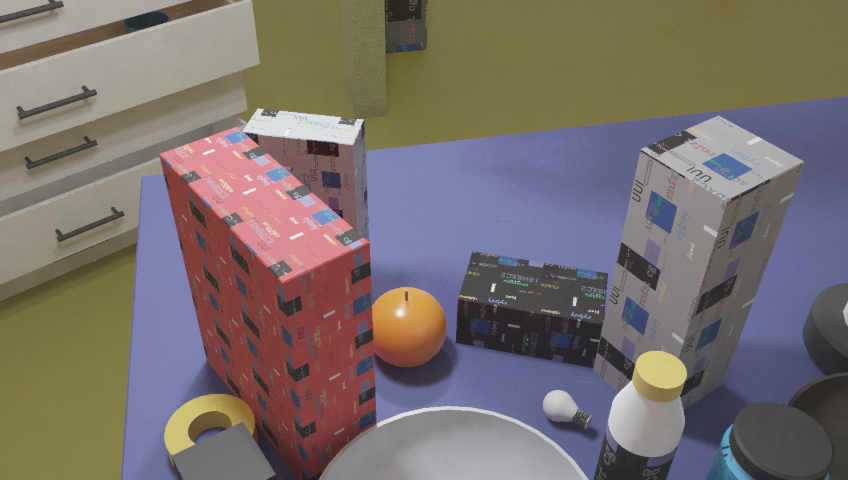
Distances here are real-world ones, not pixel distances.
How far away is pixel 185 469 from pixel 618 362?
13.04 inches

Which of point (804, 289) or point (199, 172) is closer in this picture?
point (199, 172)

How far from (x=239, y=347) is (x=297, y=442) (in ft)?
0.262

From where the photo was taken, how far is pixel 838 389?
0.617m

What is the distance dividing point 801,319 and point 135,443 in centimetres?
57.0

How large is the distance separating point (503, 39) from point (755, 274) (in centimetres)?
240.3

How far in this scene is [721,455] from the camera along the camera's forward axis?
50.3cm

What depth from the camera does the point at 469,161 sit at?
35.77 inches

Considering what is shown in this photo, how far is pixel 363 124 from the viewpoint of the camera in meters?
0.649

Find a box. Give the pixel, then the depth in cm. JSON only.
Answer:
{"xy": [276, 296], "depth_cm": 46.6}

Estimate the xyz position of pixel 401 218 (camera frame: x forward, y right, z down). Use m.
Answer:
(0.826, -0.023, -0.022)

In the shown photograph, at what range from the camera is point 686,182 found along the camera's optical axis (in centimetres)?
51.0

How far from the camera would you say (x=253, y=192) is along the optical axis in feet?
1.682

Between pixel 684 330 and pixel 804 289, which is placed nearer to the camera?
pixel 684 330

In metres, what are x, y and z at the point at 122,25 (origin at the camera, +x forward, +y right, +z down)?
(1.720, -0.640, -0.455)

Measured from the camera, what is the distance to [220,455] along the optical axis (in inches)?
21.28

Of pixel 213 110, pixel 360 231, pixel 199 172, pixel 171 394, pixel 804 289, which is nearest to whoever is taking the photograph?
pixel 199 172

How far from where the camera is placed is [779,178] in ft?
1.684
